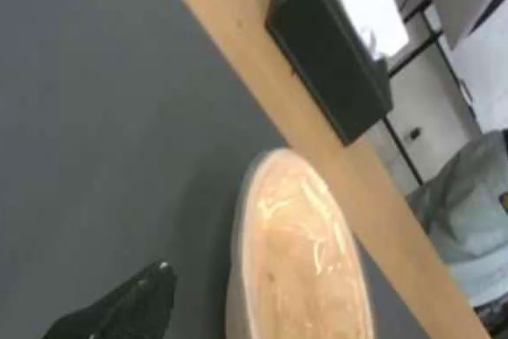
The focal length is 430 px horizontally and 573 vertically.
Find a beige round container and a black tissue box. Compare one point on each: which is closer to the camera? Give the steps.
Beige round container: at (301, 335), depth: about 35.8 cm
Black tissue box: at (307, 22), depth: about 60.5 cm
Comparison: 35.8 < 60.5
Closer: beige round container
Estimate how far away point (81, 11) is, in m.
0.335
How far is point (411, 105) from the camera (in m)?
2.976
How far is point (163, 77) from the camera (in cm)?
39.2
